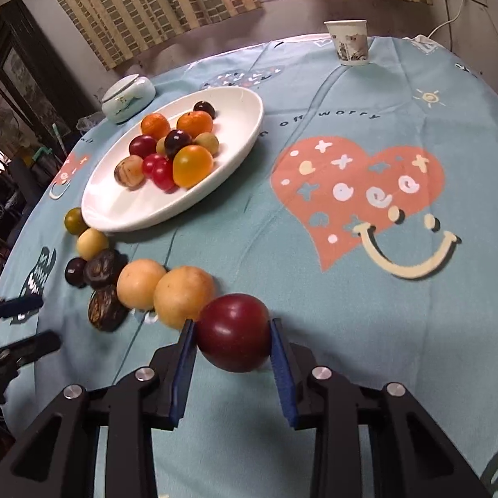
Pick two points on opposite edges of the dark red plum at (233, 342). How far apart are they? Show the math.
Actual size ≈ 3.8 cm
Opposite edges: (231, 293), (235, 372)
Apparent size = √((235 − 231)² + (372 − 293)²) = 79 px
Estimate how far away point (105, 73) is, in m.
1.05
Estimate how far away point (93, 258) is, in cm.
23.2
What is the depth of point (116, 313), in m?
0.20
